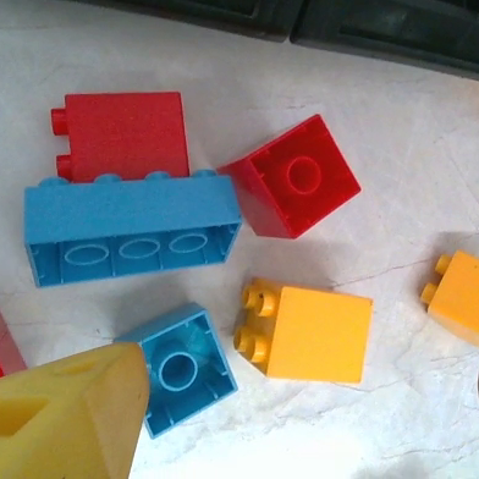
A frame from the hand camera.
Query: Would a gripper starting at the left edge of the image have more or less risk of hitting the blue brick located at (110, 227) than one at the right edge?
Result: more
Query: Scrolling through this picture from its lower end, which of the blue brick located at (110, 227) or the yellow brick located at (299, 332) do you come across first?
Result: the yellow brick
Query: If pixel rows were numbered from the bottom of the photo upward, which of the blue brick located at (110, 227) or the yellow brick located at (299, 332) would sit on a higher-numbered row?
Result: the blue brick
Query: With zero at the image's left edge, would a horizontal ruler reading at the blue brick located at (110, 227) exceed one at the yellow brick located at (299, 332)?
Result: no
